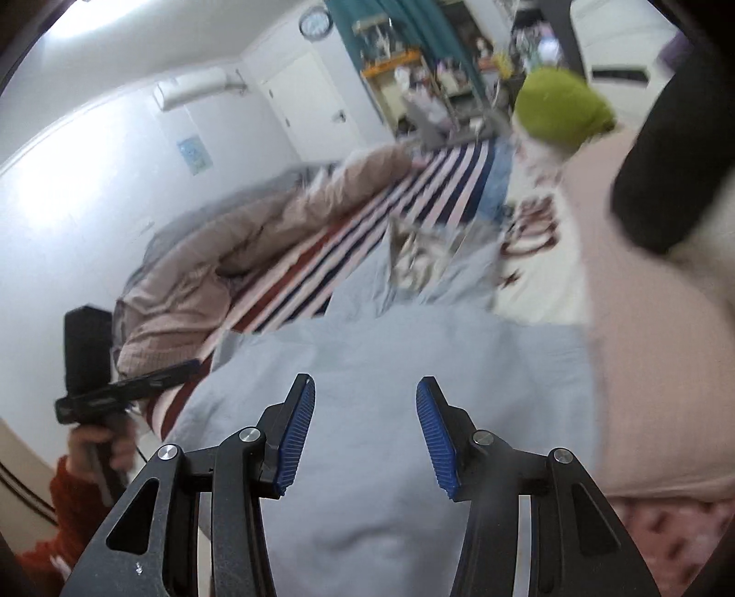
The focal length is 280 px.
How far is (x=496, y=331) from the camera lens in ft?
0.958

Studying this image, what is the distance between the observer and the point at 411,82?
1.935m

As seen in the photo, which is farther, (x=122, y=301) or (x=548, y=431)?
(x=122, y=301)

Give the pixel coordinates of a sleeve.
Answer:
(74, 510)

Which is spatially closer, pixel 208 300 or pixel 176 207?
pixel 208 300

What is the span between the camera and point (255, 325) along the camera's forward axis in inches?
23.43

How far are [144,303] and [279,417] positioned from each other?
0.707 meters

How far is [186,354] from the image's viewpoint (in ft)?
1.956

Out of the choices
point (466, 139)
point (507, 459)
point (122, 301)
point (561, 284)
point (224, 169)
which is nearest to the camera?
point (507, 459)

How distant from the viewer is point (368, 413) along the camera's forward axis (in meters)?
0.279

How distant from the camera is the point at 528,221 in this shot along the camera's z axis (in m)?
0.453

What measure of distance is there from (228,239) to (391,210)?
1.591 feet

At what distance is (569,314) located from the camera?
0.274 m

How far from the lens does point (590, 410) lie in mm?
166

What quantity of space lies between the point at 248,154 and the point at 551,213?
10.809 ft

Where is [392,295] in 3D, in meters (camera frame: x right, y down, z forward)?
(0.048, -0.025, 0.438)

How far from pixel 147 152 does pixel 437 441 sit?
3.065m

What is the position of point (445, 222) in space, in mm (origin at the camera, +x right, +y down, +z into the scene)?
(189, -203, 598)
